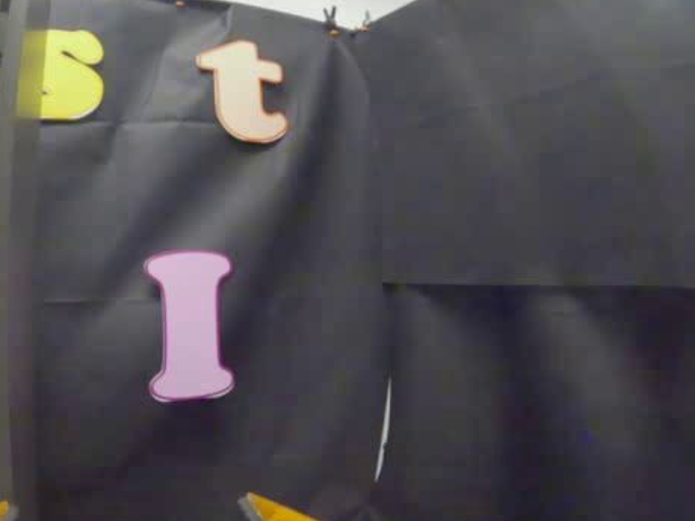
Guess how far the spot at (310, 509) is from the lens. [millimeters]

949 millimeters

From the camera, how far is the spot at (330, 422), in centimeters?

97.8 centimeters

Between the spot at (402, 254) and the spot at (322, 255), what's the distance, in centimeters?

17.9 centimeters

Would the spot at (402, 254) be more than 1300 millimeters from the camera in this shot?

no

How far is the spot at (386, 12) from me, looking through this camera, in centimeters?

124.0 centimeters

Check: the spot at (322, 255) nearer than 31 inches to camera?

no

